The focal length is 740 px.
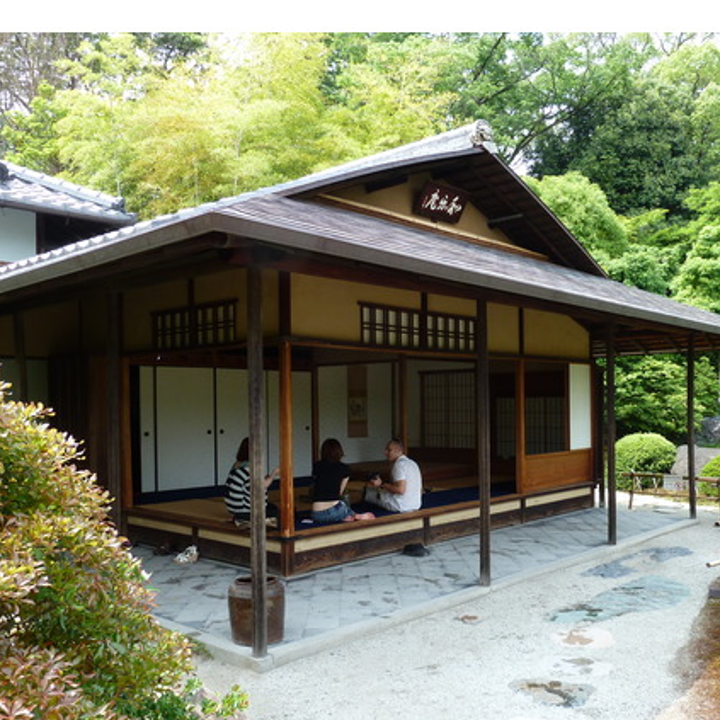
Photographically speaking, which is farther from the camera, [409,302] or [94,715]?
[409,302]

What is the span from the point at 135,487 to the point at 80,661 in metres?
7.48

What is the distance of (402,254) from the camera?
4.82 meters

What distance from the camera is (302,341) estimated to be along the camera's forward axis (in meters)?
6.45

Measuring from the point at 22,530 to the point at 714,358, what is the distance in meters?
19.4

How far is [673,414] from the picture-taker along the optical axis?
55.1 feet

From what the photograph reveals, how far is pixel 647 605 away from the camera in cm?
612

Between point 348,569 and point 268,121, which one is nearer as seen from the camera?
point 348,569

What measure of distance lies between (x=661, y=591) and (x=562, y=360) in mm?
4291

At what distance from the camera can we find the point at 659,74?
26513 millimetres

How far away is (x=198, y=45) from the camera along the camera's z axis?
23.3m

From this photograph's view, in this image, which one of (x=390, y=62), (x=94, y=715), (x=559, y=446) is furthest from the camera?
(x=390, y=62)

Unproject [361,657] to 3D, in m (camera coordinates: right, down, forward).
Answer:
(0.01, 2.02, 4.85)

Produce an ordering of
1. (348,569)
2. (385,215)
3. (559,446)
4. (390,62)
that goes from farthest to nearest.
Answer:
1. (390,62)
2. (559,446)
3. (385,215)
4. (348,569)

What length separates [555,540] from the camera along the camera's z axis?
862cm

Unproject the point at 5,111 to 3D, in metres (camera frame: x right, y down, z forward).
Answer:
(-10.69, -7.47, 23.50)

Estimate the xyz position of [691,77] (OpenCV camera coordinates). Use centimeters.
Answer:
(1171, -992, 2616)

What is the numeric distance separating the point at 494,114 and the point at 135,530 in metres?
19.1

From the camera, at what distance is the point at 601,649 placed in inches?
196

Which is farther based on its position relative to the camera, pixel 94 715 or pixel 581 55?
pixel 581 55

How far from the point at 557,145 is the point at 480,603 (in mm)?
20629

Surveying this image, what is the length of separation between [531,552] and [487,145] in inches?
188

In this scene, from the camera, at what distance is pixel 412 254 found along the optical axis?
5088mm
